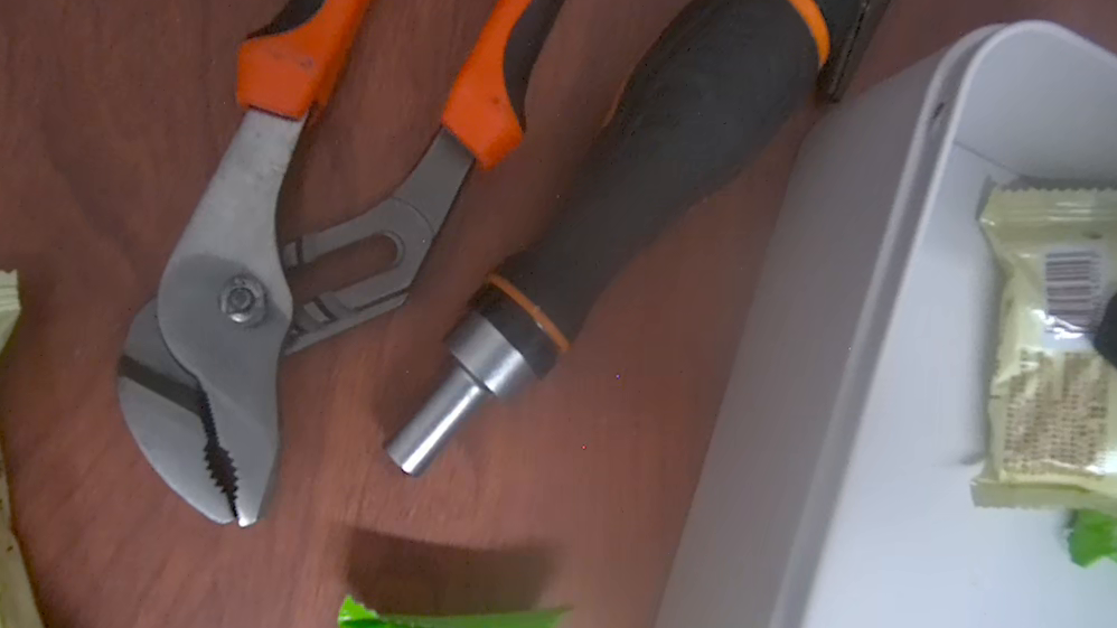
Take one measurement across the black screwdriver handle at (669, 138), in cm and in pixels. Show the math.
True size ≈ 3.0 cm
Edges: (621, 94), (721, 186)
Apparent size = √((721 − 621)² + (186 − 94)²) = 136 px
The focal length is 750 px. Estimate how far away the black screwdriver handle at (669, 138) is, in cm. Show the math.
Distance from the camera = focal length × true size / apparent size = 750 × 3.0 / 136 = 16.5 cm
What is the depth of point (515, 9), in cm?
17.0
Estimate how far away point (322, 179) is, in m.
0.179
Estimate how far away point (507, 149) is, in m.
0.175
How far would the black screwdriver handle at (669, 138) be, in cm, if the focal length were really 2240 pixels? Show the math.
Distance from the camera = focal length × true size / apparent size = 2240 × 3.0 / 136 = 49.4 cm
